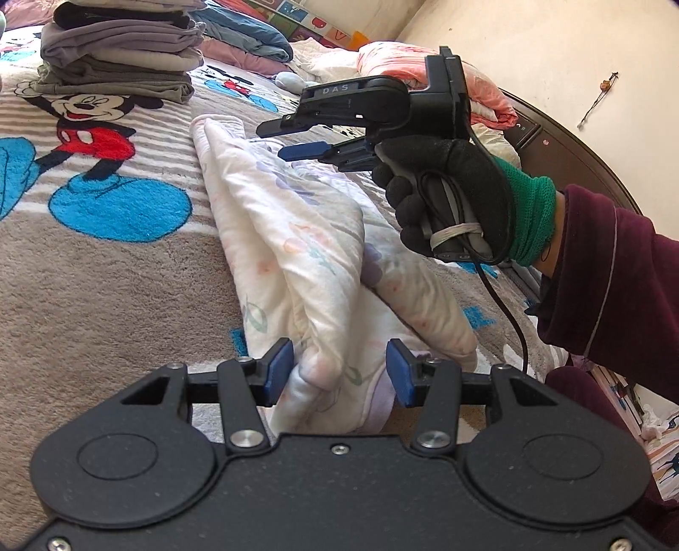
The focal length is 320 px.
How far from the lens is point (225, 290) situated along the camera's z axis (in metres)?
0.18

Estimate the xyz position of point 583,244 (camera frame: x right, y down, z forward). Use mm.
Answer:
(171, -20, 176)

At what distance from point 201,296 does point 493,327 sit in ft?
1.19

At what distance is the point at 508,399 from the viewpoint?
0.07 meters

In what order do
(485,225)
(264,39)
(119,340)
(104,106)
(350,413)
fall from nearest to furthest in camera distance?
(119,340)
(350,413)
(485,225)
(104,106)
(264,39)

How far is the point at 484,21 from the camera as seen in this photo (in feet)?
4.06

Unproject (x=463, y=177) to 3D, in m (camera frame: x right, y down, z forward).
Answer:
(0.081, -0.064, 0.194)

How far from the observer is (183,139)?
0.968 feet

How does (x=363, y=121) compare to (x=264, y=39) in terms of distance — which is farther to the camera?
(x=264, y=39)

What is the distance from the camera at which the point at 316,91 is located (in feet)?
0.72

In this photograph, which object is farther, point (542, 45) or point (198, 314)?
point (542, 45)

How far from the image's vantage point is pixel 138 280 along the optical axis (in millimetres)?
149

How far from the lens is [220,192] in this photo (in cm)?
21.5

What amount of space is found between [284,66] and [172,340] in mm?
1316

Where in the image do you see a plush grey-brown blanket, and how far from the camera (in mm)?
(106, 276), 136 mm

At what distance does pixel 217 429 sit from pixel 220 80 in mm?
778

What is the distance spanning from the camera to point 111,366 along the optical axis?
0.356 ft

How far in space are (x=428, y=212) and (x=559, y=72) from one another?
1553 mm

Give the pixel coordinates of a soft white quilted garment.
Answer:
[306, 254]
